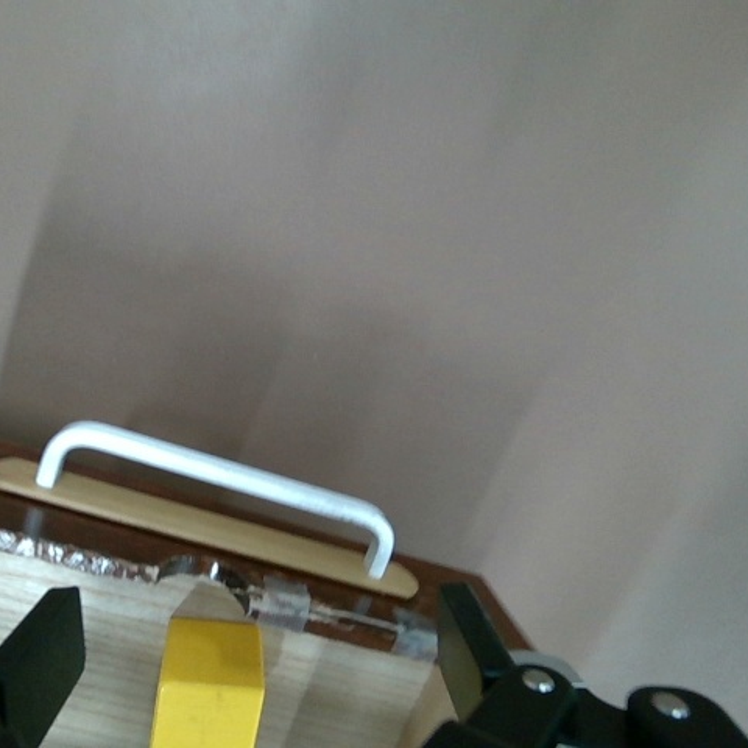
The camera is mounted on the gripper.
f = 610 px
Which way, up or down in the wrist camera picture, should the jaws move so they point straight at the white handle?
Answer:
up
Which way, up or down in the wrist camera picture, should the jaws move so they point straight at the yellow block?
Answer:
down
How far is the yellow block laterally from where the fingertips are? Report lengths in metres. Number only. Use signs: + is left.
Answer:
+0.031
